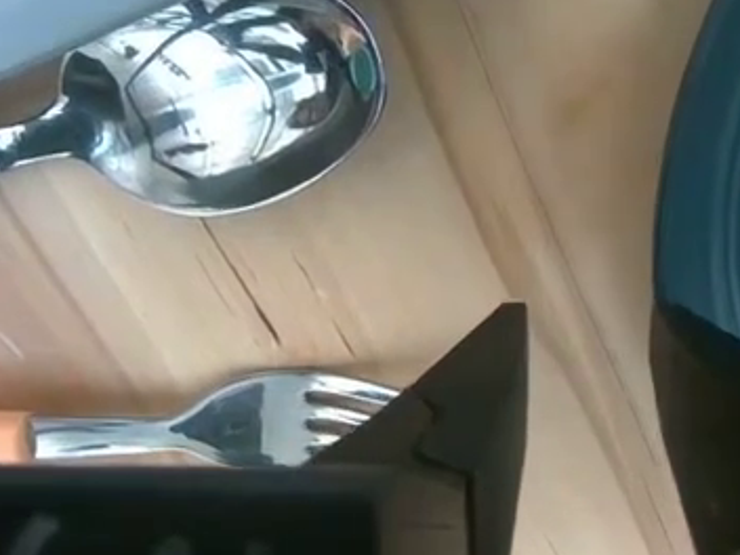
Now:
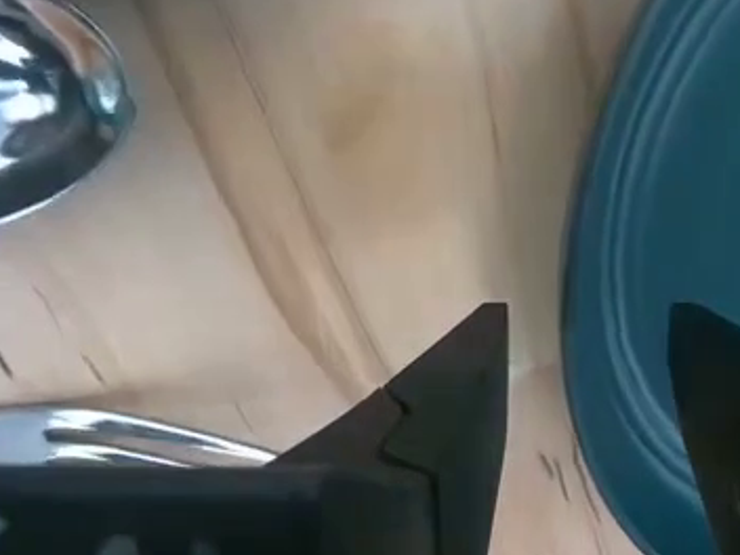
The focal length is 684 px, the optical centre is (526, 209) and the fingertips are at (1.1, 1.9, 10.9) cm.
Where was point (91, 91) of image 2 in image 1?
[354, 69]
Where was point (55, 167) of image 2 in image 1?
[323, 145]
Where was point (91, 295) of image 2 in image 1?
[344, 270]
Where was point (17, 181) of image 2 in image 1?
[293, 160]
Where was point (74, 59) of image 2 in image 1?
[340, 42]
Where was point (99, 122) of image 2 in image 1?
[362, 97]
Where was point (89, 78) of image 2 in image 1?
[351, 58]
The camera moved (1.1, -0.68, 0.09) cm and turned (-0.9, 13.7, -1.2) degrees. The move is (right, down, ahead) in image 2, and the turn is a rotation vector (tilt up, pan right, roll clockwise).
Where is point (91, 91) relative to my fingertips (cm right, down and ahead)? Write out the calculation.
Match in image 1: (354, 69)
Lens distortion: small
Corrected for the turn = (354, 69) rotated by (0.9, -13.7, 1.2) degrees = (168, 38)
Disparity in x = 168 − 91 = 77 px
Pixels from centre = 168 − 526 = -358 px
Depth = (focal length × move right − pixels from centre × move ahead) ÷ disparity = (684 × 1.1 − (-358) × 0.09) ÷ 77 = (752.4 − (-32.22)) ÷ 77 = 784.62 ÷ 77 = 10.2 cm
Right of the camera = (x − centre x) × depth ÷ focal length = (91 − 526) × 10.2 ÷ 684 = -6.5 cm
Down from the camera = (y − centre y) × depth ÷ focal length = (91 − 209) × 10.2 ÷ 684 = -1.8 cm
From the fingertips = (right, down, depth) − fingertips = (-6.5, -1.8, 10.2) − (1.1, 1.9, 10.9) = (-7.6, -3.7, -0.7) cm
Between the fingers? no
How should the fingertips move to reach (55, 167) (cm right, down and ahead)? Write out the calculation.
Match in image 1: (323, 145)
Lens distortion: small
Corrected for the turn = (323, 145) rotated by (0.9, -13.7, 1.2) degrees = (129, 120)
Disparity in x = 129 − 55 = 74 px
Pixels from centre = 129 − 526 = -397 px
Depth = (focal length × move right − pixels from centre × move ahead) ÷ disparity = (684 × 1.1 − (-397) × 0.09) ÷ 74 = (752.4 − (-35.73)) ÷ 74 = 788.13 ÷ 74 = 10.7 cm
Right of the camera = (x − centre x) × depth ÷ focal length = (55 − 526) × 10.7 ÷ 684 = -7.4 cm
Down from the camera = (y − centre y) × depth ÷ focal length = (167 − 209) × 10.7 ÷ 684 = -0.7 cm
From the fingertips = (right, down, depth) − fingertips = (-7.4, -0.7, 10.7) − (1.1, 1.9, 10.9) = (-8.5, -2.6, -0.2) cm
Between the fingers? no
